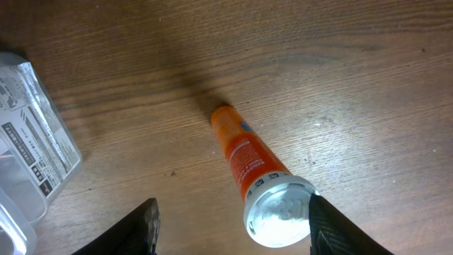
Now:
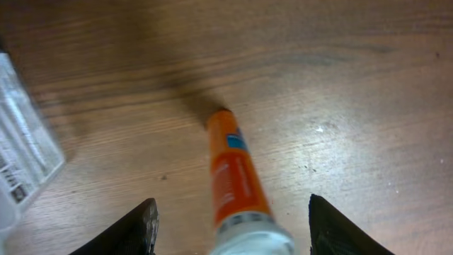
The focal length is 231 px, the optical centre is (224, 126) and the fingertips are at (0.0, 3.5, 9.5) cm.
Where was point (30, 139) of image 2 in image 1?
[53, 139]
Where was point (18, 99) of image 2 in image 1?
[41, 103]
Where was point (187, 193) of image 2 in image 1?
[195, 187]
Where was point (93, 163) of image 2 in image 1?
[107, 162]
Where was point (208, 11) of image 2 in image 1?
[210, 18]
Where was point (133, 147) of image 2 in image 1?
[144, 146]
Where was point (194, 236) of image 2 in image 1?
[202, 230]
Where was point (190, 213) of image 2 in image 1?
[197, 207]
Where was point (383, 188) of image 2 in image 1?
[380, 178]
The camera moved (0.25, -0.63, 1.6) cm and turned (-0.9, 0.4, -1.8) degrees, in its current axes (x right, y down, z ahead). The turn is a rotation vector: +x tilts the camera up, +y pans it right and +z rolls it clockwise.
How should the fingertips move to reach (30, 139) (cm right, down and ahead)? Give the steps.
Match in image 1: (53, 139)
Lens distortion: small
Corrected for the turn = (53, 139) rotated by (0.9, -0.4, 1.8) degrees = (50, 130)
Shift in x = 50 - 30 = 20 px
Pixels from centre = 50 - 224 = -174 px
Depth = (focal length · move right - pixels from centre · move ahead) / shift = (231 · 0.25 - (-174) · 1.6) / 20 = (57.75 - (-278.4)) / 20 = 336.15 / 20 = 16.8 cm
Right of the camera ≈ -14.3 cm
Down from the camera ≈ 1.0 cm
From the fingertips = (right, down, depth) - fingertips = (-14.3, 1.0, 16.8) - (0.0, 3.5, 9.5) = (-14.3, -2.5, 7.3) cm
Would closing now pinch that exact spot? no
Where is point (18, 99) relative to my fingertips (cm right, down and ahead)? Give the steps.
Match in image 1: (41, 103)
Lens distortion: small
Corrected for the turn = (41, 103) rotated by (0.9, -0.4, 1.8) degrees = (39, 93)
Shift in x = 39 - 18 = 21 px
Pixels from centre = 39 - 224 = -185 px
Depth = (focal length · move right - pixels from centre · move ahead) / shift = (231 · 0.25 - (-185) · 1.6) / 21 = (57.75 - (-296)) / 21 = 353.75 / 21 = 16.8 cm
Right of the camera ≈ -15.2 cm
Down from the camera ≈ -2.0 cm
From the fingertips = (right, down, depth) - fingertips = (-15.2, -2.0, 16.8) - (0.0, 3.5, 9.5) = (-15.2, -5.5, 7.3) cm
Would closing now pinch that exact spot? no
